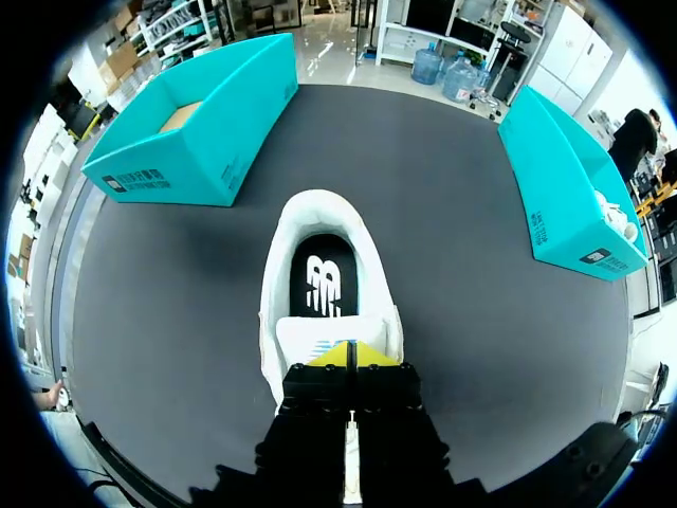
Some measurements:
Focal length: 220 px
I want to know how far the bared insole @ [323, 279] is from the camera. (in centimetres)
roughly 19.0 cm
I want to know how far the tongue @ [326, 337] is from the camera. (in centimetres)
roughly 12.5 cm
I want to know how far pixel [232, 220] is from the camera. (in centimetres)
roughly 24.9 cm
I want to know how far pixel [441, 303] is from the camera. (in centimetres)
roughly 22.9 cm
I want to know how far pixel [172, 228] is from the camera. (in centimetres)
roughly 24.4 cm
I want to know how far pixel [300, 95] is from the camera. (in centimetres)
roughly 33.7 cm
